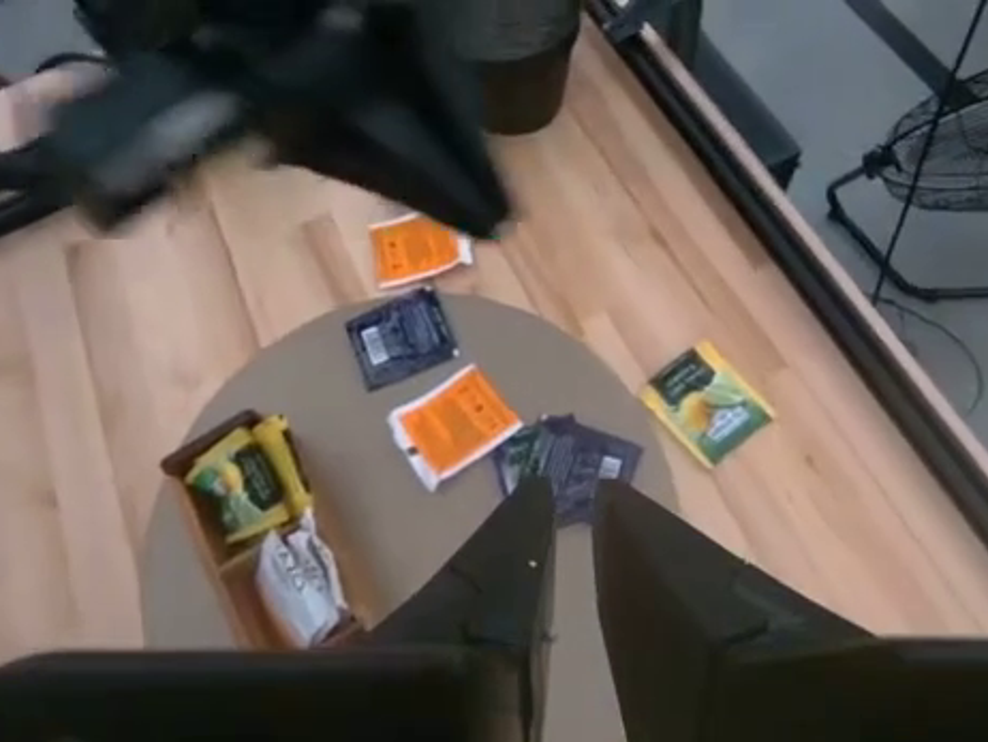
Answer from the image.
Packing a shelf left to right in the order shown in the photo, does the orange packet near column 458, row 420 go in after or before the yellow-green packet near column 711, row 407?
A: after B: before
B
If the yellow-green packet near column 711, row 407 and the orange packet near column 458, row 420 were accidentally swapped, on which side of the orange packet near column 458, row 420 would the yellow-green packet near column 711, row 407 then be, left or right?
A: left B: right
A
